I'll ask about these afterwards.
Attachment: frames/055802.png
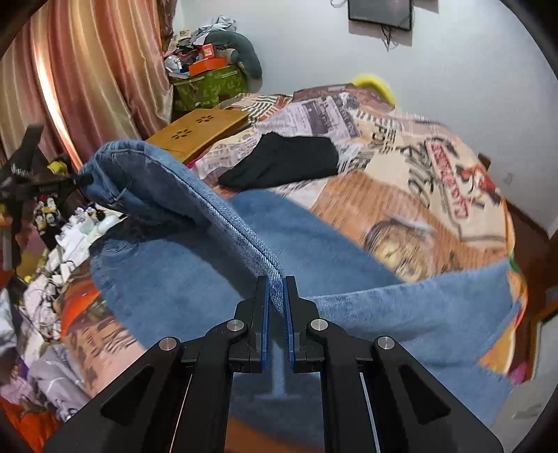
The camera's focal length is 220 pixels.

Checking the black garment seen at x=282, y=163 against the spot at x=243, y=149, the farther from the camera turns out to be the spot at x=243, y=149.
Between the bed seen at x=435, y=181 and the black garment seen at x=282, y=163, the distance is 35 centimeters.
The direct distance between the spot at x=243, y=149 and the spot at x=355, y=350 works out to 58 centimeters.
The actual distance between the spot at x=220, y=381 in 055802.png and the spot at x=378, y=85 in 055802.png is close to 160 centimeters.
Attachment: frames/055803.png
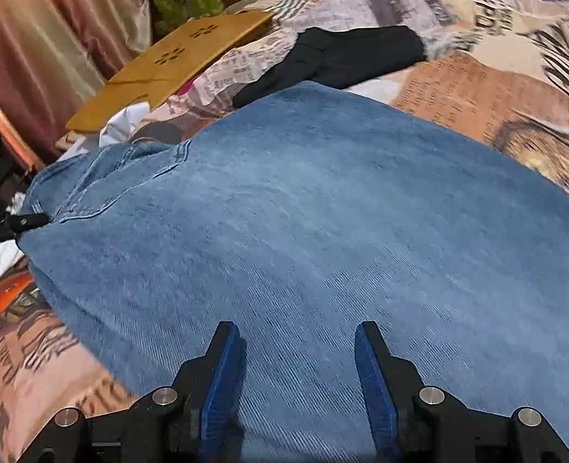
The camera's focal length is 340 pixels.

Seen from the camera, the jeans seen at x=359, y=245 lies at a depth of 15 centimeters.
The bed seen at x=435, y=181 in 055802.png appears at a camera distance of 35 centimeters.
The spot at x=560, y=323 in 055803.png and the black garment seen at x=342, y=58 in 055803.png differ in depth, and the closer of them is the spot at x=560, y=323 in 055803.png.
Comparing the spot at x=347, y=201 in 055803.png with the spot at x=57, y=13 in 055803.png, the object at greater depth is the spot at x=57, y=13 in 055803.png.
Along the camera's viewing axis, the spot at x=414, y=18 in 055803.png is 50 centimeters out.
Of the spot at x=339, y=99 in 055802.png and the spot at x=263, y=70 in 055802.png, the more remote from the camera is the spot at x=263, y=70 in 055802.png.
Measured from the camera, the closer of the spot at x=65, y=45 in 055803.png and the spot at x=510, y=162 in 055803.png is the spot at x=510, y=162 in 055803.png.
